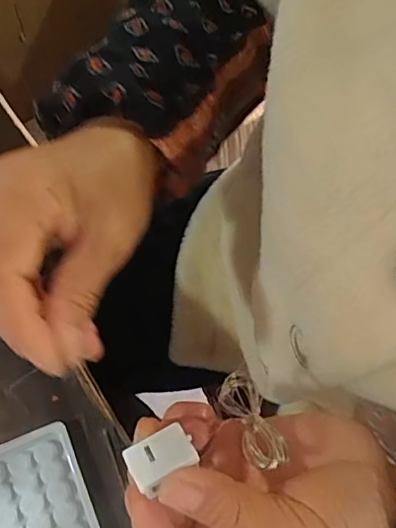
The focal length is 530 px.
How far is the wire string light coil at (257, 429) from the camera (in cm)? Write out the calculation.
Edges: (228, 375), (276, 468)
True span ≈ 4.8 cm
Span in pixels = √((276 - 228)² + (468 - 375)²) = 105 px
Depth = focal length · true span / span in pixels = 530 · 4.8 / 105 = 24.2 cm
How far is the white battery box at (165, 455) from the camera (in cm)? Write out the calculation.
Edges: (130, 478), (191, 438)
True span ≈ 3.0 cm
Span in pixels = √((191 - 130)² + (478 - 438)²) = 73 px
Depth = focal length · true span / span in pixels = 530 · 3.0 / 73 = 21.8 cm
